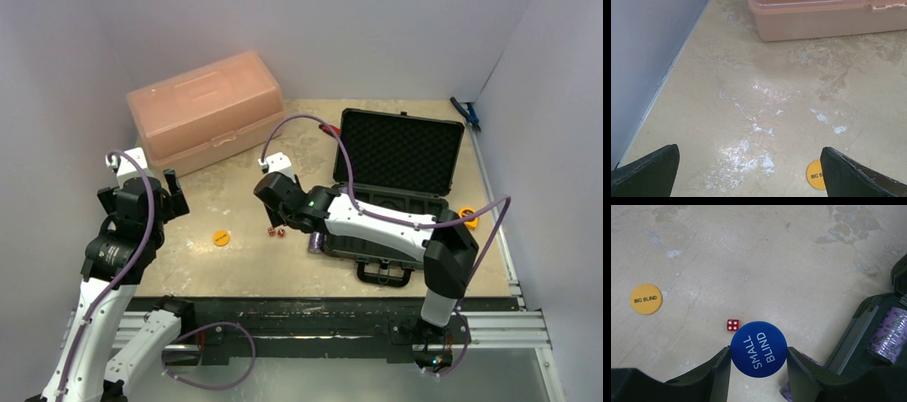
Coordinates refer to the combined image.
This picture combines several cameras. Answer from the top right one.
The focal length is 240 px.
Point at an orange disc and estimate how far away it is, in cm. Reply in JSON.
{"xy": [815, 173], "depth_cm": 39.3}
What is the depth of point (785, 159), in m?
0.403
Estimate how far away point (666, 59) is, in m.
0.455
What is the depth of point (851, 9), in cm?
36.1
